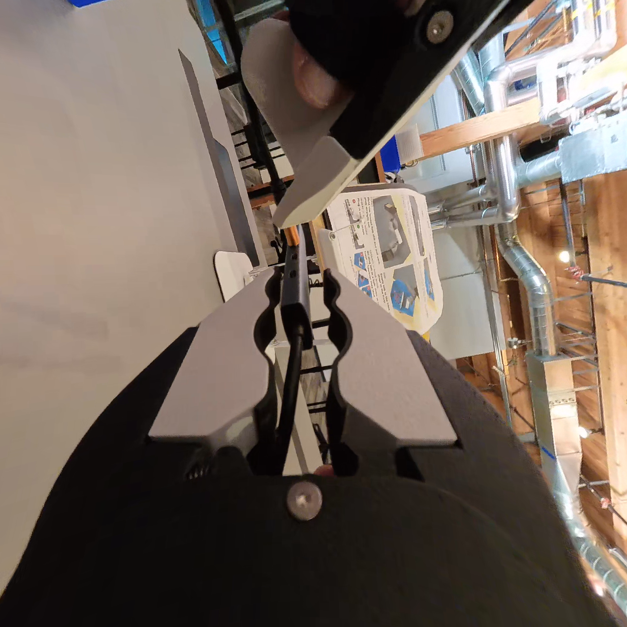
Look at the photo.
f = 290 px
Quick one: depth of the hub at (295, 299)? It's roughly 10.5 cm from the lens.
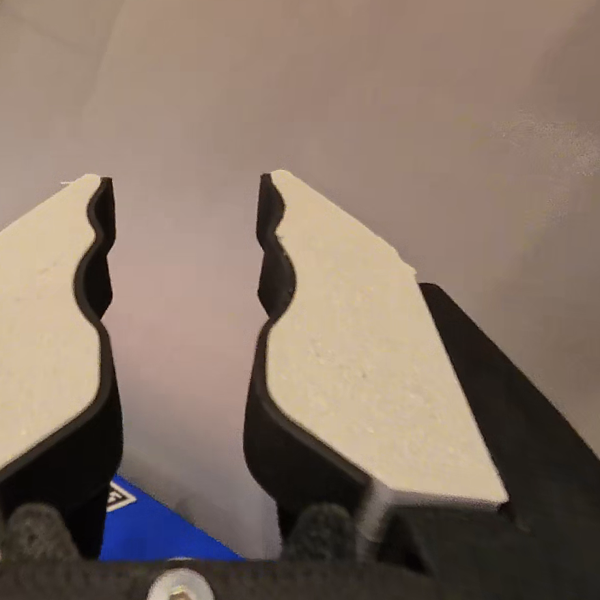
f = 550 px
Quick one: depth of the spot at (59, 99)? It's roughly 33.9 cm from the lens.
